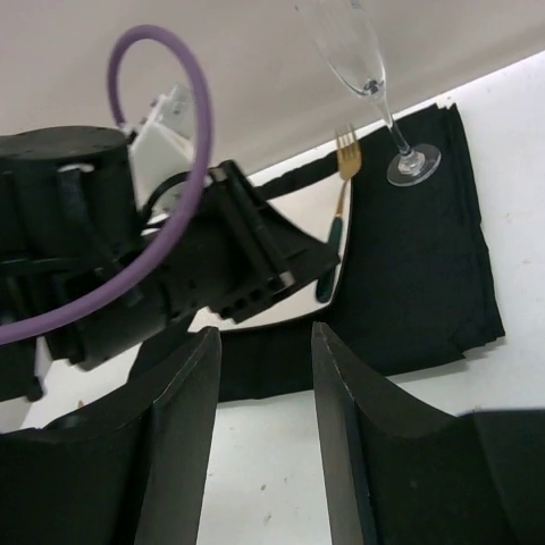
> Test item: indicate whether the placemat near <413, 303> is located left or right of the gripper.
Right
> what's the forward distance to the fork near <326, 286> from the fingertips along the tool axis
210 millimeters
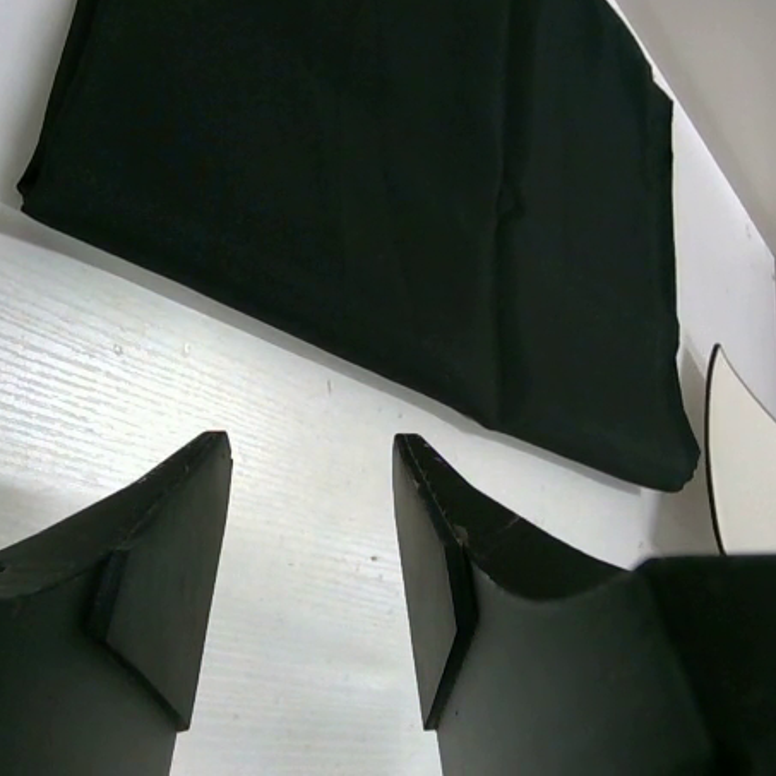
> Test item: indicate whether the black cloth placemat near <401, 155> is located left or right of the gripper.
Right
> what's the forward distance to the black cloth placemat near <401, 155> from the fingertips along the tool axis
179 millimeters
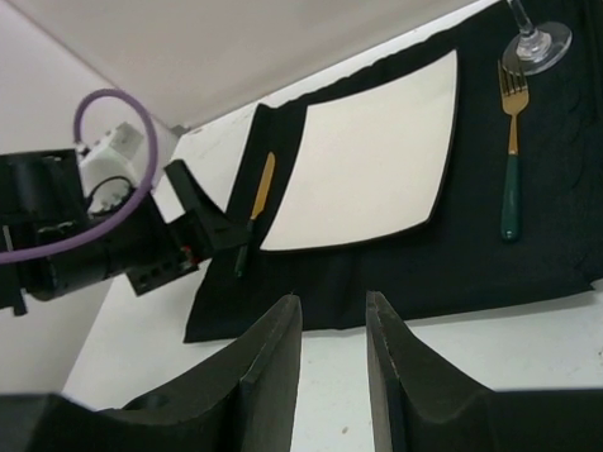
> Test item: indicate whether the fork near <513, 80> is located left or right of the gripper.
Right
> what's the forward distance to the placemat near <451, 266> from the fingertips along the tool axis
155 millimeters
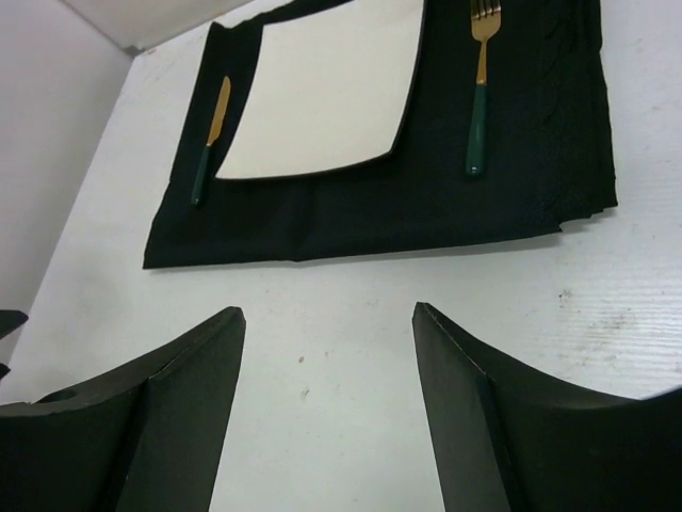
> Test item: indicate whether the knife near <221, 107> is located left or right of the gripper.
Left
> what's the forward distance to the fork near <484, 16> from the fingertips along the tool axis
304 millimeters
